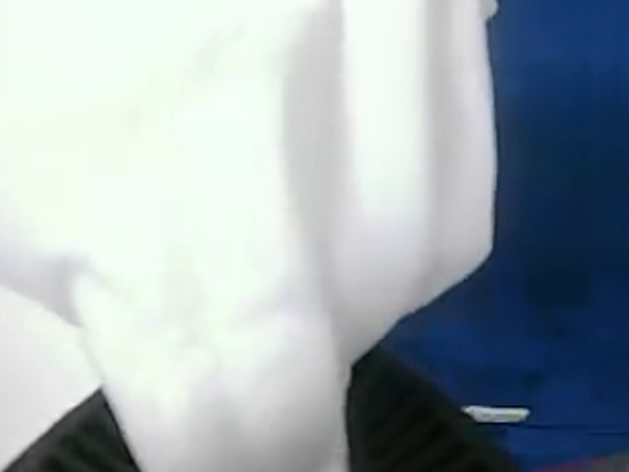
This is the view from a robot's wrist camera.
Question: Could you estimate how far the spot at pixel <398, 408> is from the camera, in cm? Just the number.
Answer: 11.4

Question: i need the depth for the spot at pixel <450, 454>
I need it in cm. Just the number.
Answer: 10.5

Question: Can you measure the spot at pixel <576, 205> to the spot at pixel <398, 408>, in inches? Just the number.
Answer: 5.0

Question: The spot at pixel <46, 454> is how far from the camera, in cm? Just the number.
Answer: 10.4

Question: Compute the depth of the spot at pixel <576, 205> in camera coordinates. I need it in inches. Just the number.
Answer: 8.9

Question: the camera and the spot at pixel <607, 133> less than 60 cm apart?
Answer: yes

